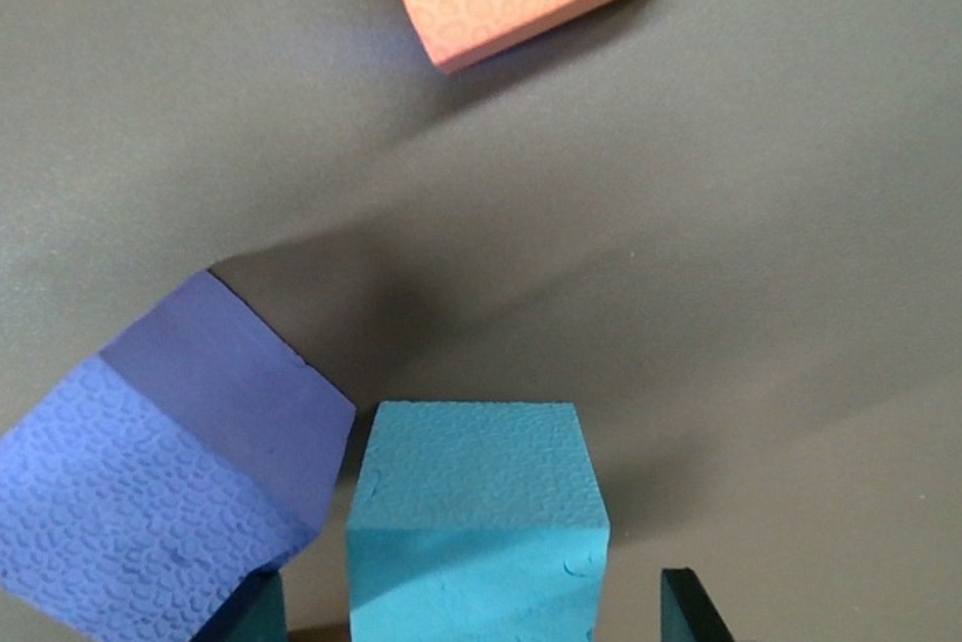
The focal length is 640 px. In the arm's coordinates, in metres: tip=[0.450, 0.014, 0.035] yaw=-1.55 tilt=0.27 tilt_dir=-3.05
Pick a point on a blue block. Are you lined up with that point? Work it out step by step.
Blue block: at (476, 526)
Spot straight below the gripper: (474, 579)
Gap right in the picture ~ 0.003 m
Gap up in the picture ~ 0.027 m
Picture right, in the arm's axes = (cos(yaw), sin(yaw)) = (cos(-1.55), sin(-1.55)) = (0.021, -1.000)
Picture up, in the arm's axes = (-sin(yaw), cos(yaw)) = (1.000, 0.021)
Move = gap right * picture right + gap up * picture up = 0.003 * (0.021, -1.000) + 0.027 * (1.000, 0.021) = (0.027, -0.002) m
New position = tip + move = (0.450, 0.014) + (0.027, -0.002) = (0.477, 0.012) m
Length of the move = sqrt(0.027**2 + (-0.002)**2) = 0.027 m
Lined up (within 0.02 m)? 0.027 >= 0.02, so no
